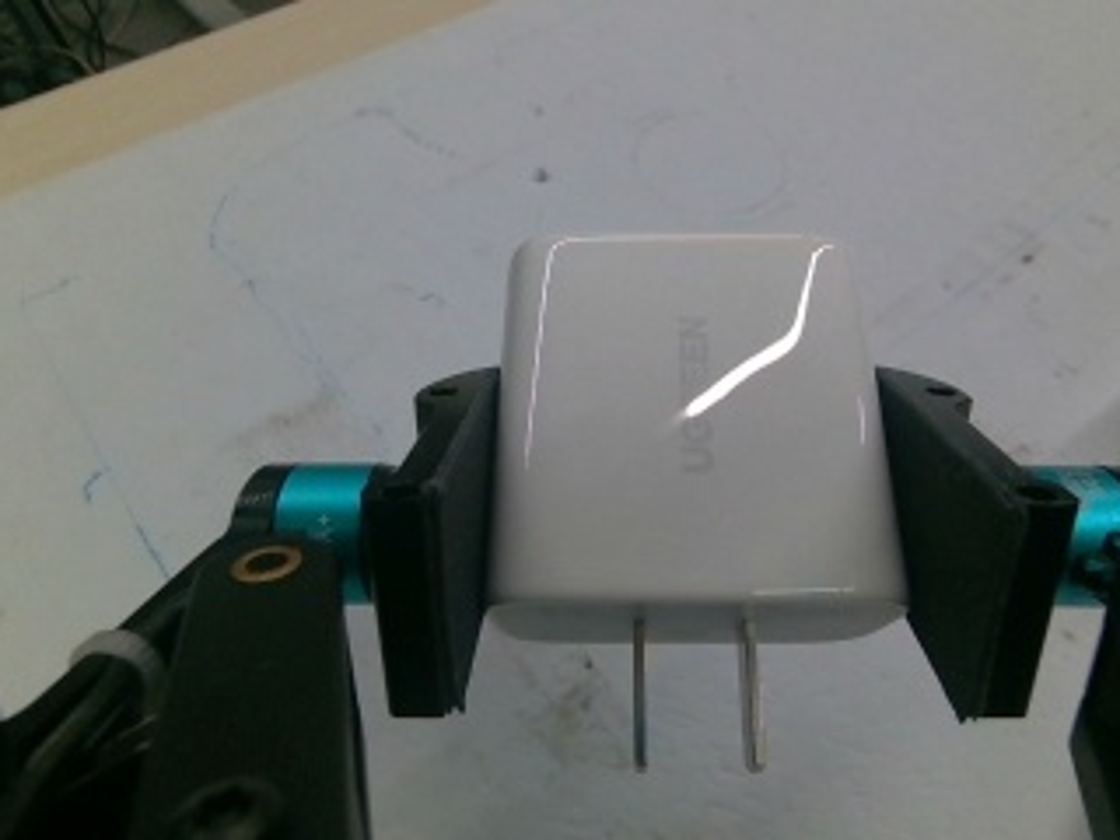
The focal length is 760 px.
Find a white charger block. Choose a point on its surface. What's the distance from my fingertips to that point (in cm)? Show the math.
Where the fingertips would meet: pixel (681, 470), depth ≈ 11.4 cm
White charger block: pixel (694, 516), depth ≈ 9.0 cm
Forward = object depth - fingertip depth = 9.0 - 11.4 = -2.4 cm
Right of the fingertips ≈ 0.0 cm
Down from the fingertips ≈ 0.4 cm
Distance = √(forward² + right² + down²) = √((-2.4)² + 0.0² + 0.4²) = 2.4 cm
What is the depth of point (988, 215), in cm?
23.5
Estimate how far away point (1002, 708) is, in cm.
7.7
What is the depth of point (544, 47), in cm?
27.6
